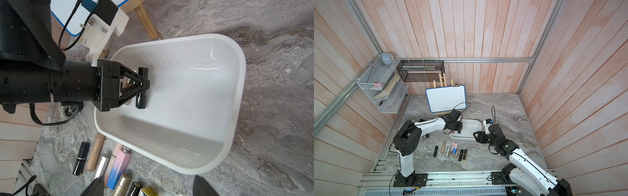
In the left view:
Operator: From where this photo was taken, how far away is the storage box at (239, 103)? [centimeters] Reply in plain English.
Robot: The storage box at (239, 103) is at a depth of 15.1cm.
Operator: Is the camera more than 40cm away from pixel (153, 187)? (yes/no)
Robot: No.
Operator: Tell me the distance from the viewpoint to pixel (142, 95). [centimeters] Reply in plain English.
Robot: Pixel (142, 95) appears at a camera distance of 28.3cm.
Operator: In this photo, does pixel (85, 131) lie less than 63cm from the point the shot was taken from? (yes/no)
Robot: Yes.
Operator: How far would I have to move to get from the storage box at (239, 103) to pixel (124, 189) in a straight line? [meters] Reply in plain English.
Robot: The 3D distance between the storage box at (239, 103) and pixel (124, 189) comes to 0.237m.
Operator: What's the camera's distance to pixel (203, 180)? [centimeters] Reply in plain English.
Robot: The z-distance from the camera to pixel (203, 180) is 8.5cm.
